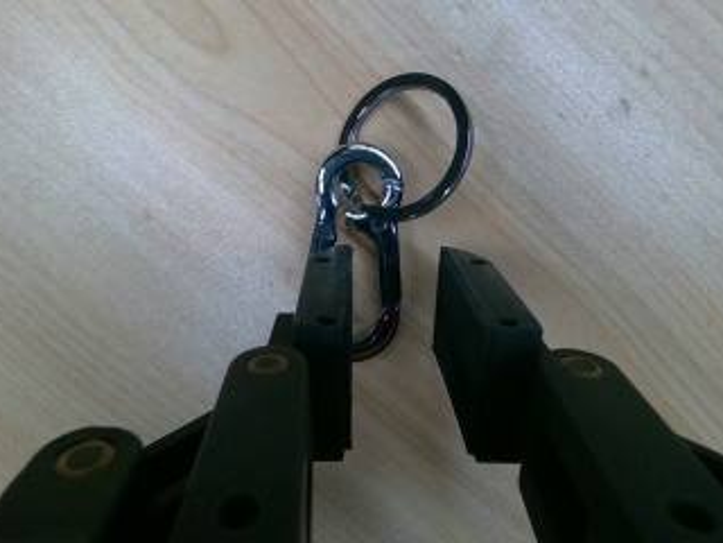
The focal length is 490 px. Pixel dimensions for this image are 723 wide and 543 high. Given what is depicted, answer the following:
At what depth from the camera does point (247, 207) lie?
111 mm

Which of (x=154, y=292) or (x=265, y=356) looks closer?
(x=265, y=356)

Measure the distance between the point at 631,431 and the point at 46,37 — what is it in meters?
0.129

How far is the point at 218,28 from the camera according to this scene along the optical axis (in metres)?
0.103

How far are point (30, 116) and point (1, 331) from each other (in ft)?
0.169

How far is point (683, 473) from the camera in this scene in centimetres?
5.2

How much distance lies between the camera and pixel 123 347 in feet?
0.383

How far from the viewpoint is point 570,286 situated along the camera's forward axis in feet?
0.374

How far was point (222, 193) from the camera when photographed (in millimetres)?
110

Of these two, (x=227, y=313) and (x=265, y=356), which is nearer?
(x=265, y=356)

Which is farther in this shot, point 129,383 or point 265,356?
point 129,383

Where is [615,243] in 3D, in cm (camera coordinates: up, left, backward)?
(0.6, -5.8, -11.2)

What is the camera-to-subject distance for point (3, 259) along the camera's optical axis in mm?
113

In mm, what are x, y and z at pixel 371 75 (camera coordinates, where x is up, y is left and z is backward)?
(42, -2, -105)

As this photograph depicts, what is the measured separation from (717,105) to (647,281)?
4.0 cm

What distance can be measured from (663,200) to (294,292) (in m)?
0.086

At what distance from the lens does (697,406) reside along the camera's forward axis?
0.393ft
